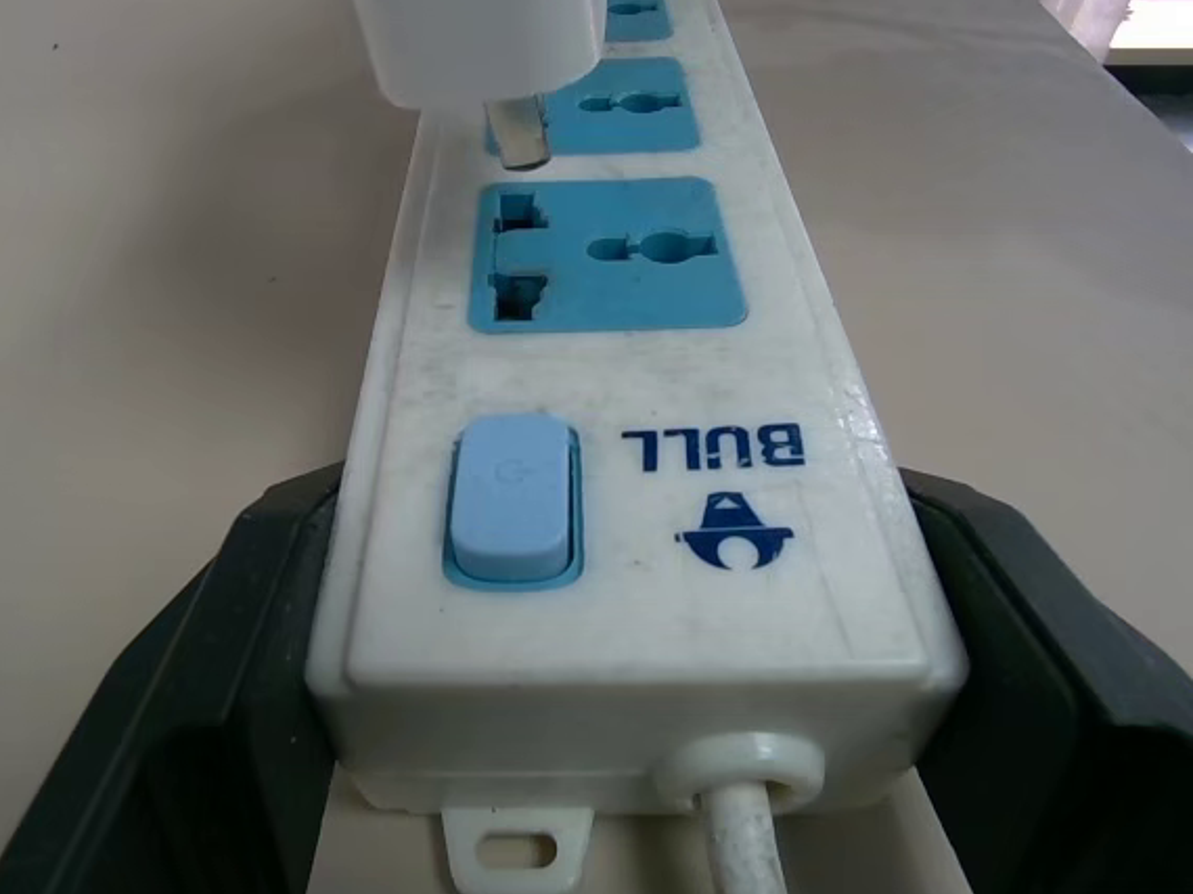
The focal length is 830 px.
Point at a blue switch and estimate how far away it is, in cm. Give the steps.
Position in the image: (513, 497)
Edge pixels: (448, 499), (576, 499)
Size in pixels = 576 − 448 = 128 px
Physical size ≈ 1.2 cm
Distance = focal length × physical size ÷ size in pixels = 830 × 1.2 ÷ 128 = 7.8 cm
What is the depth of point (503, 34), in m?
0.07
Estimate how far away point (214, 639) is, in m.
0.06
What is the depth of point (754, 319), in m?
0.10
